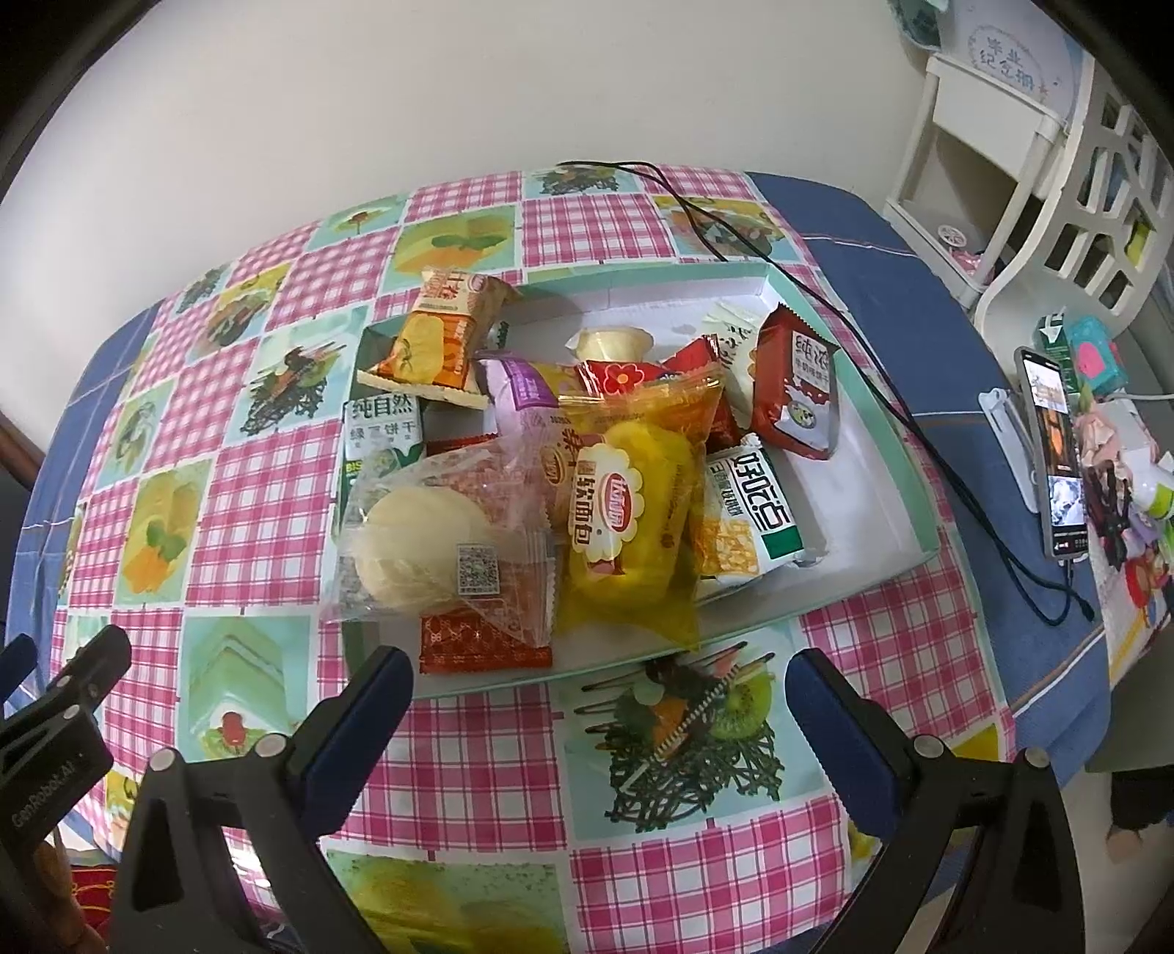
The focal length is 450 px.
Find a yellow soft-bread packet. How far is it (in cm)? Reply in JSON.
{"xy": [642, 455], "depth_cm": 16.1}
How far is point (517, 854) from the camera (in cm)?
15.1
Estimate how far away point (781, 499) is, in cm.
19.5
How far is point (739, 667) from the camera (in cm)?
19.2
